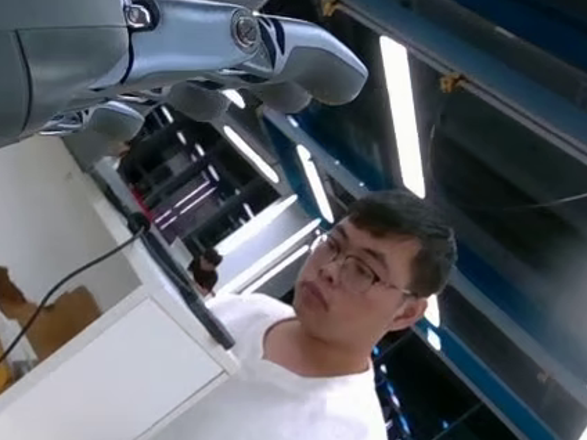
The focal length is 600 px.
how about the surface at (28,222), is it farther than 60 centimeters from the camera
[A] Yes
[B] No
[A] Yes
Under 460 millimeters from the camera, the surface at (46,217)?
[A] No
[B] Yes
[A] No
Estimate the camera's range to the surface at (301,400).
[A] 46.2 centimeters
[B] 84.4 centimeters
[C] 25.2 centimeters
[B] 84.4 centimeters
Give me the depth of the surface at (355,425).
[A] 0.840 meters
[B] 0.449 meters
[A] 0.840 meters
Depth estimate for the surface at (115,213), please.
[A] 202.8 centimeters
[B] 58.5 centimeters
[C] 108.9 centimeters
[B] 58.5 centimeters
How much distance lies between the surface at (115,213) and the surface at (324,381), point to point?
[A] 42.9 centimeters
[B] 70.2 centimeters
[A] 42.9 centimeters
